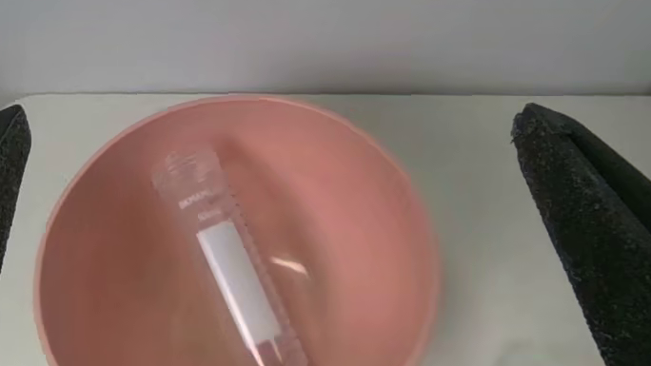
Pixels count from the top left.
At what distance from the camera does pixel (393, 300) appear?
250 millimetres
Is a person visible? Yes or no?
no
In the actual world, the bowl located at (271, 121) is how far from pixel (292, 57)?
77 millimetres
